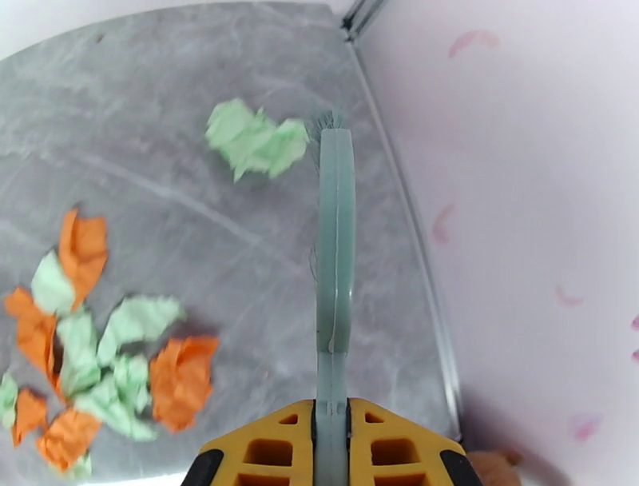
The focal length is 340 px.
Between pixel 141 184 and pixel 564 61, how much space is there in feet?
1.398

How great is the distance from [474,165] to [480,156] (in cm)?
1.5

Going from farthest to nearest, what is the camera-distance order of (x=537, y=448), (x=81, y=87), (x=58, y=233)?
(x=537, y=448) > (x=81, y=87) > (x=58, y=233)

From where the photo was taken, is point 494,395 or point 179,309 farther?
point 494,395

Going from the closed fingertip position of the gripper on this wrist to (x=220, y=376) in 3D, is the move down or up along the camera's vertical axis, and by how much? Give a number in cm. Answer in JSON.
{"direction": "down", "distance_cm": 7.3}

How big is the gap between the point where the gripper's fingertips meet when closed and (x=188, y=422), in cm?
21.6

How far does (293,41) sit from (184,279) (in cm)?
32.2

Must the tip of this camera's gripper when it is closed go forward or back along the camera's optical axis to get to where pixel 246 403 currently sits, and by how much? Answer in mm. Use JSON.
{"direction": "forward", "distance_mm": 195}

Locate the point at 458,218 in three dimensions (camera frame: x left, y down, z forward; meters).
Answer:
(-0.163, -0.032, 0.401)

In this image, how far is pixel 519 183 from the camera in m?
0.310

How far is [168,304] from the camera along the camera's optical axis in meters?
0.276

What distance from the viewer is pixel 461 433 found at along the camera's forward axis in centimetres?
40.8

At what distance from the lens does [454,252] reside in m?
0.418

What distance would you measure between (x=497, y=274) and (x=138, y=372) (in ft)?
1.292

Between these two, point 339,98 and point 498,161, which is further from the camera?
point 339,98

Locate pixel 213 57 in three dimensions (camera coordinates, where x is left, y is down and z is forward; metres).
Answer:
(0.135, -0.220, 0.334)

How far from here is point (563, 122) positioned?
244 millimetres

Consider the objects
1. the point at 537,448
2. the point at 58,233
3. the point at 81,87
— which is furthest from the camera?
the point at 537,448

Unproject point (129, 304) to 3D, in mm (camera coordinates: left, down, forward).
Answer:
(179, 54, 261)

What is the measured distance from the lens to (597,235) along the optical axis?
23.7 centimetres

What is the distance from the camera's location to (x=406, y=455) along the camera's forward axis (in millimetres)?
70

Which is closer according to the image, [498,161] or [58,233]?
[58,233]

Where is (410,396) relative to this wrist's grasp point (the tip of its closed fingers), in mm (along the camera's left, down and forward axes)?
(-92, 125, 260)

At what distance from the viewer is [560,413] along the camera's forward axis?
28.3 centimetres

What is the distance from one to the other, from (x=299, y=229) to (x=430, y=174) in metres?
0.201

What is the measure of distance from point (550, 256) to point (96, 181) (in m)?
0.464

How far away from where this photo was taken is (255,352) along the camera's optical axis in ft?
0.980
